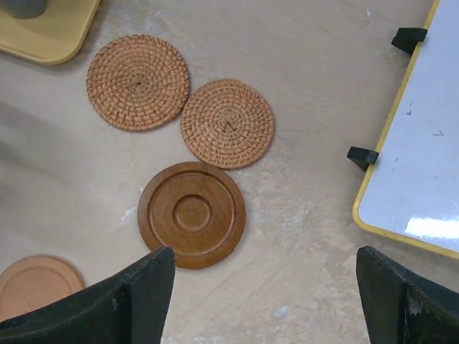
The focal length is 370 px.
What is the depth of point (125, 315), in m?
0.100
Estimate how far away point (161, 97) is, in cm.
39.3
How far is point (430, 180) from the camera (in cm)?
35.2
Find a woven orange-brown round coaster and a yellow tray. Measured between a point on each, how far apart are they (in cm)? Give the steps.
Woven orange-brown round coaster: pixel (139, 78), depth: about 39.4 cm
Yellow tray: pixel (48, 39), depth: about 39.2 cm
Gap across the image: about 10.6 cm
Depth gap = 39.4 - 39.2 = 0.2 cm
Total distance = sqrt(gap across the image^2 + depth gap^2) = sqrt(10.6^2 + 0.2^2) = 10.6 cm
